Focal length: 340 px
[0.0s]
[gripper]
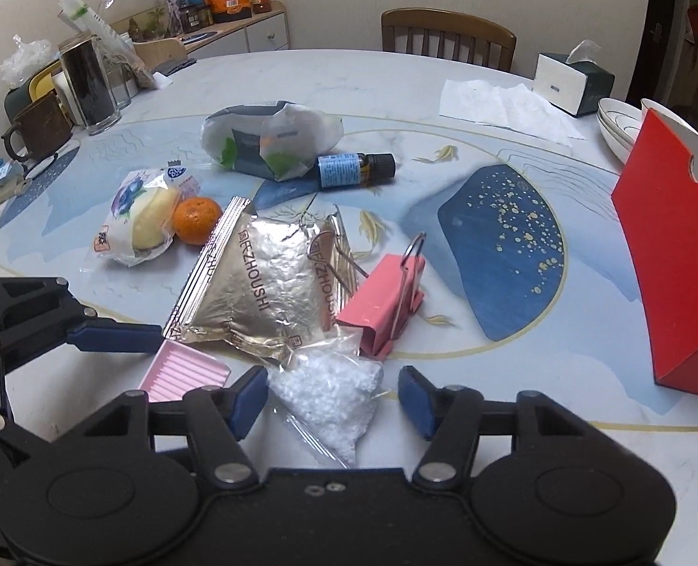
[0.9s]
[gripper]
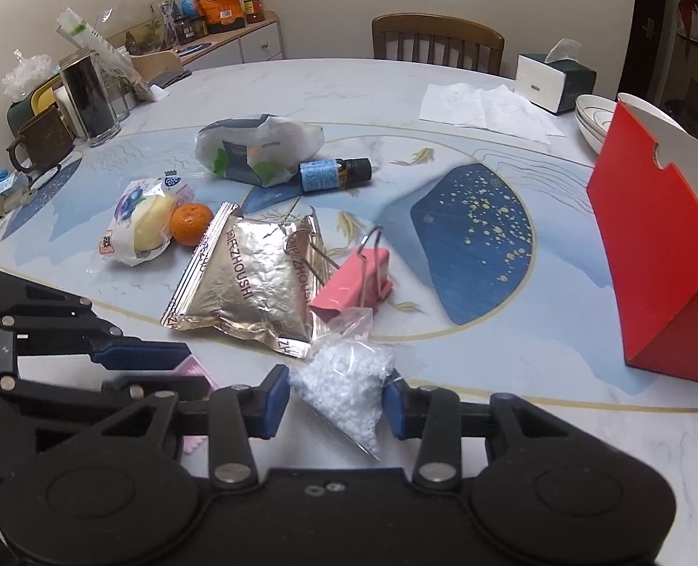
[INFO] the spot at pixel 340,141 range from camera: 35.5 cm
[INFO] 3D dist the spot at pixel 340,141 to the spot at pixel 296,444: 30.5 cm
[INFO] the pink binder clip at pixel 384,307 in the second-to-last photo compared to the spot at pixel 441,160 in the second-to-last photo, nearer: the pink binder clip at pixel 384,307 in the second-to-last photo
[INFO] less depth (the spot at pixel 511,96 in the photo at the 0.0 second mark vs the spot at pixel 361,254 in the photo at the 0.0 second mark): the spot at pixel 361,254 in the photo at the 0.0 second mark
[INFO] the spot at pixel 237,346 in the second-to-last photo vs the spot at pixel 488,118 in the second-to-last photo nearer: the spot at pixel 237,346 in the second-to-last photo
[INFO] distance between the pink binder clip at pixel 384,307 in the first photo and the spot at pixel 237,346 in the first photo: 8.1 cm
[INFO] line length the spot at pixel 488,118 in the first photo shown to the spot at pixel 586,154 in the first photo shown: 13.0 cm
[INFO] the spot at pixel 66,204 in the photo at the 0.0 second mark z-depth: 29.8 cm
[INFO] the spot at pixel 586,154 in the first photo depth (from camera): 32.3 cm
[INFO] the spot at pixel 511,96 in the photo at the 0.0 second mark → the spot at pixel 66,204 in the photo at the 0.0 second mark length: 59.3 cm
